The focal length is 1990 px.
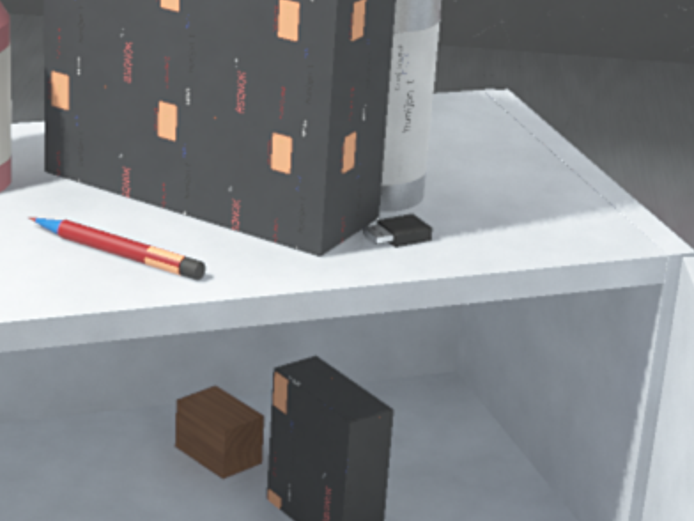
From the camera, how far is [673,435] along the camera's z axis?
3.240 feet

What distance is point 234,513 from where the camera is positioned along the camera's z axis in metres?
1.093

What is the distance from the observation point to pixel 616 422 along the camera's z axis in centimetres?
105.4

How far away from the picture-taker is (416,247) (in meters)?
0.977

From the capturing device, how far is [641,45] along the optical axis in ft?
6.102

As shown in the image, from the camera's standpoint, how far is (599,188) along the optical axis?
41.58 inches

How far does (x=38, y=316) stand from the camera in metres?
0.885

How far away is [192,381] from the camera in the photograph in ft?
3.923

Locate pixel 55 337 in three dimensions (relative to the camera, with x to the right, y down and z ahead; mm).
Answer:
(-131, 35, 890)

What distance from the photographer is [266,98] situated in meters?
0.942
